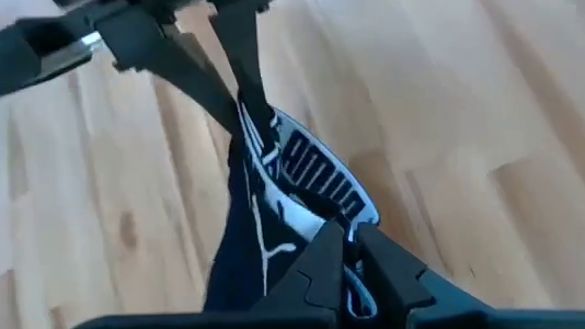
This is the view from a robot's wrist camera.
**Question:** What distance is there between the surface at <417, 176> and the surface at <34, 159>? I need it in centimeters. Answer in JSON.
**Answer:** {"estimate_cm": 39.1}

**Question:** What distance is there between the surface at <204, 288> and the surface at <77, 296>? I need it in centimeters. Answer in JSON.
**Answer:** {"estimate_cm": 14.3}

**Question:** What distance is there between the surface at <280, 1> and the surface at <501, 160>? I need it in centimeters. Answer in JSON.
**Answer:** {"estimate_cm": 20.5}

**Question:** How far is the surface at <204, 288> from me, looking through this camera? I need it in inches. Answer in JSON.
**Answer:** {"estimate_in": 11.0}

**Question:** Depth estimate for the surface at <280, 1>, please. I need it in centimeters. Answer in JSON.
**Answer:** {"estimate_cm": 29.3}

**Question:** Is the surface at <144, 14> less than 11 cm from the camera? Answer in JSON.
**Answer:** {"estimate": false}

